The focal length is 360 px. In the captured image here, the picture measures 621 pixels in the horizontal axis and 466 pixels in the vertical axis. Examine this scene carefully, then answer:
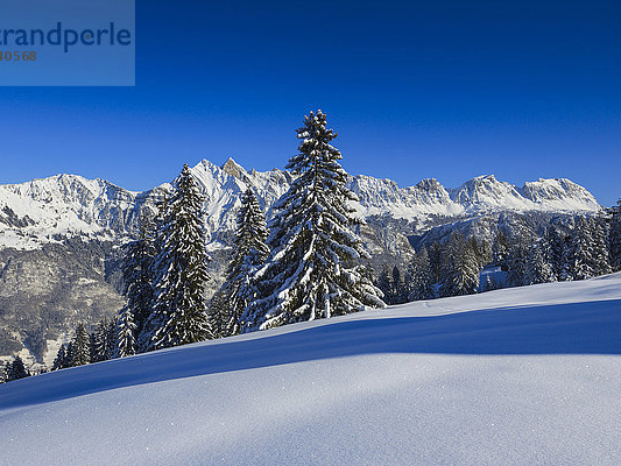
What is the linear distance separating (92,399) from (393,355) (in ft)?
10.4

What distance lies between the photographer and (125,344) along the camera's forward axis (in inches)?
934

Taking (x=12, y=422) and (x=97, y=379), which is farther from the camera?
(x=97, y=379)

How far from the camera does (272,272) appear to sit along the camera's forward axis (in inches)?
640

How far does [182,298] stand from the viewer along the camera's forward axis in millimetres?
20395

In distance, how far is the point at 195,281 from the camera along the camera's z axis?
20961 mm

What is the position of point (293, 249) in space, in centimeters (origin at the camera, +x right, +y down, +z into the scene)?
(-79, 75, 1590)

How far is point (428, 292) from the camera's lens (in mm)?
63594

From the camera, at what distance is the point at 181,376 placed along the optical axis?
417cm

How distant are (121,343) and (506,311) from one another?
80.2ft

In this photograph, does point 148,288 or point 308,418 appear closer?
point 308,418

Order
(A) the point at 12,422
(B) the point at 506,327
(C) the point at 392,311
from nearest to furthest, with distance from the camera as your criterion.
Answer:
1. (A) the point at 12,422
2. (B) the point at 506,327
3. (C) the point at 392,311

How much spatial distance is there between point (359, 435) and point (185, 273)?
19.7 m

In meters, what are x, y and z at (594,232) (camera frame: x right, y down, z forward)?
(35.94, -0.08, 45.43)

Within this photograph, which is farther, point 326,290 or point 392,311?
point 326,290

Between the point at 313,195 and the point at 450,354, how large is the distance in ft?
40.3

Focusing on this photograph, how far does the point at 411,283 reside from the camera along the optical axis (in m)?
72.6

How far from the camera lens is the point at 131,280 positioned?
23.5 meters

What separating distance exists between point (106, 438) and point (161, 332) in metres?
19.3

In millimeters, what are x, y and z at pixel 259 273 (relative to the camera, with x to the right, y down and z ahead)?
(-2200, 1711, 15214)

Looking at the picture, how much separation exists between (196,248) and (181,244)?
39.9 inches

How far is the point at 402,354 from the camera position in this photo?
12.2 ft

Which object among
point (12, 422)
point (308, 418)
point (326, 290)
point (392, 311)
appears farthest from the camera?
point (326, 290)
